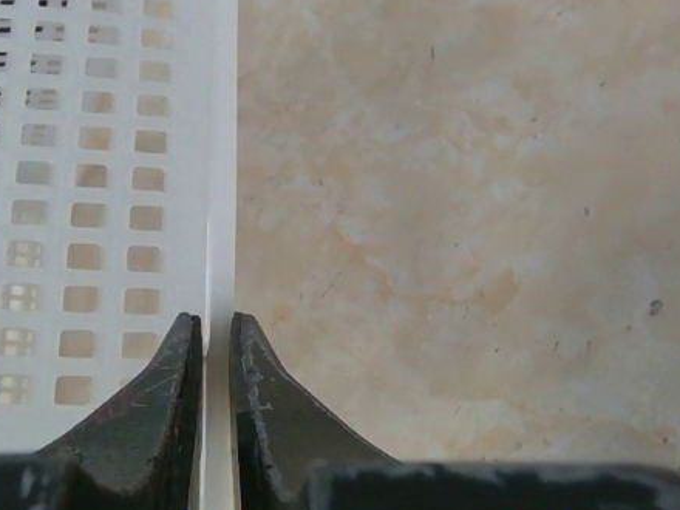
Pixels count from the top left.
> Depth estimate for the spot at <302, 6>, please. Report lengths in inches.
It's roughly 15.6 inches from the lens.
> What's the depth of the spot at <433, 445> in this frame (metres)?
Looks like 0.288 metres.
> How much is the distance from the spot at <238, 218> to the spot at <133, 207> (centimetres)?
Just about 20.2 centimetres.
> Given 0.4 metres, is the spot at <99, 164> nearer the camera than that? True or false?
True
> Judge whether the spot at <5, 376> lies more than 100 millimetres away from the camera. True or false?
True
